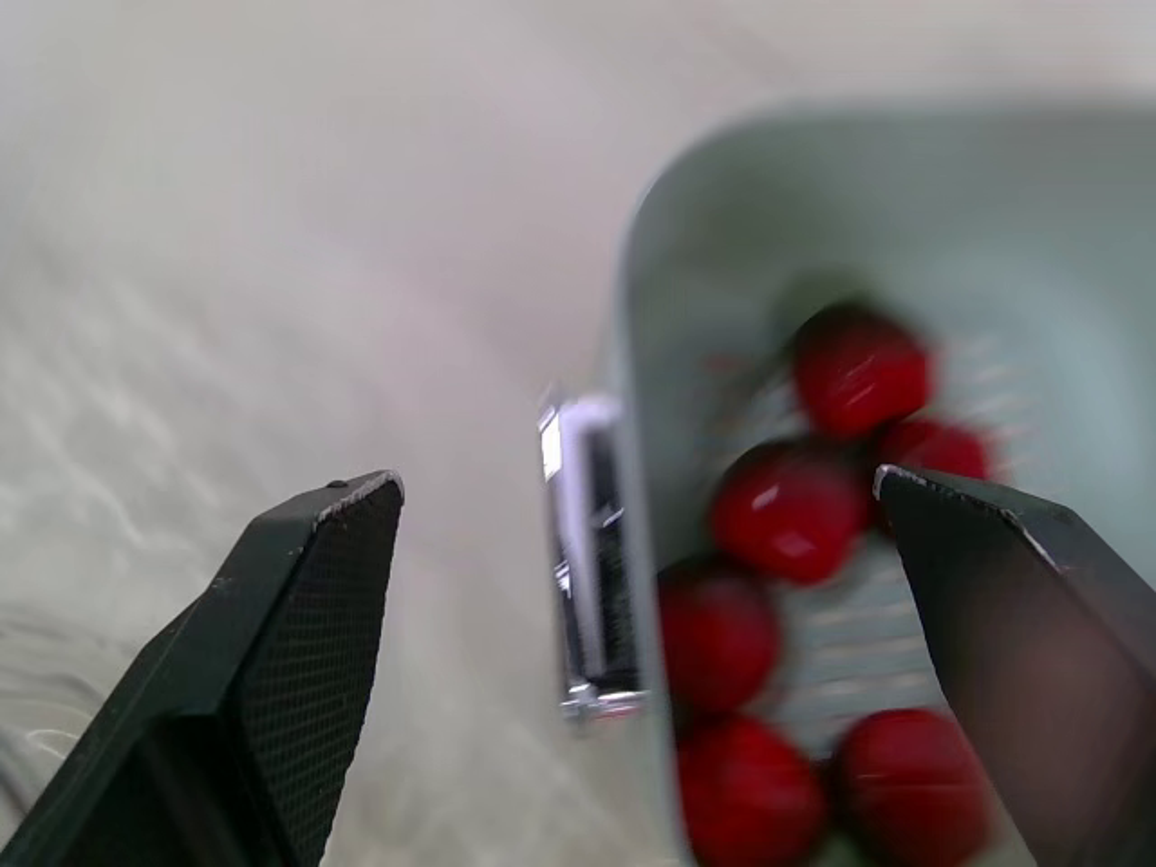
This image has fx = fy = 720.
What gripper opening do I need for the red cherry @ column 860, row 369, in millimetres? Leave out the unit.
33

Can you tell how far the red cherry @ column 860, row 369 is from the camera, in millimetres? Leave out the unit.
169

